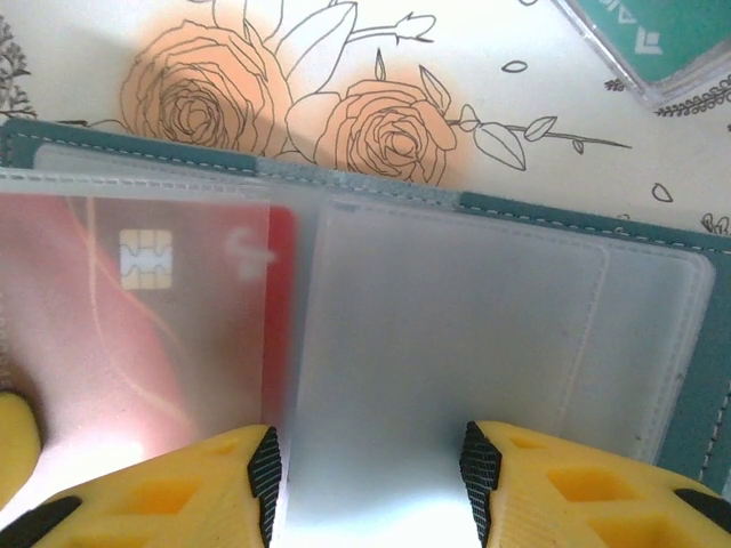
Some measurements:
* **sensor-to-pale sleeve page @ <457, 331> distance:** 84 millimetres
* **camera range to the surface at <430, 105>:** 87 millimetres
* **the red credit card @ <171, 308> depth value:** 88 millimetres
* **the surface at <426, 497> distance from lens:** 91 millimetres
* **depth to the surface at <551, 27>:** 81 millimetres
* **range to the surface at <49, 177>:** 88 millimetres
